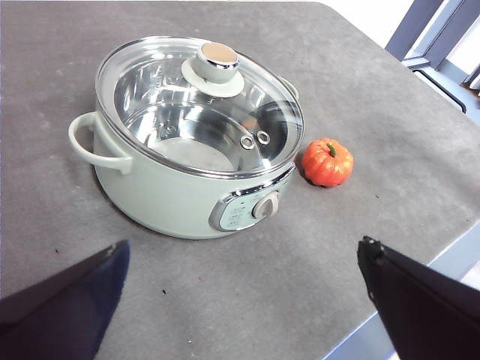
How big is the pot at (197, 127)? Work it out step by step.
Real span ≈ 22.7 cm
Edges: (95, 90), (285, 187)
Span in pixels = sqrt((285 - 95)^2 + (187 - 90)^2) = 213 px
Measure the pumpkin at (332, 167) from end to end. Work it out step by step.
Real span ≈ 8.1 cm
Edges: (307, 149), (347, 178)
Span in pixels = sqrt((347 - 307)^2 + (178 - 149)^2) = 49 px
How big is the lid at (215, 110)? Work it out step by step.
Real span ≈ 24.2 cm
Edges: (96, 81), (302, 132)
Span in pixels = sqrt((302 - 96)^2 + (132 - 81)^2) = 212 px
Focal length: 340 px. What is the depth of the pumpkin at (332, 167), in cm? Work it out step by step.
Depth = focal length * real span / span in pixels = 340 * 8.1 / 49 = 56.2 cm
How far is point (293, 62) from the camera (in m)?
0.819
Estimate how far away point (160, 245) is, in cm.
41.5
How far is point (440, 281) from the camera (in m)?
0.094
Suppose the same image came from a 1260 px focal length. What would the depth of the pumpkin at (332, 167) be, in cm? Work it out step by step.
Depth = focal length * real span / span in pixels = 1260 * 8.1 / 49 = 208.3 cm
